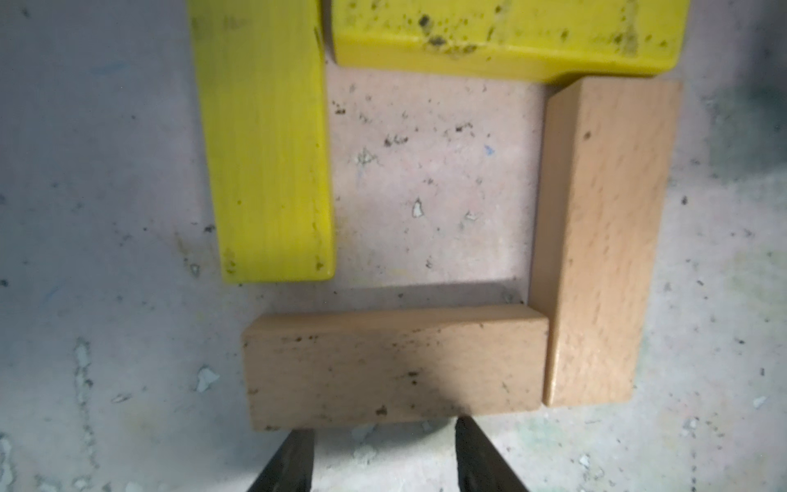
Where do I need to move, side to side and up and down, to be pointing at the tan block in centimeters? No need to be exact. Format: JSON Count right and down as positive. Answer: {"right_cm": 0, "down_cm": -3}
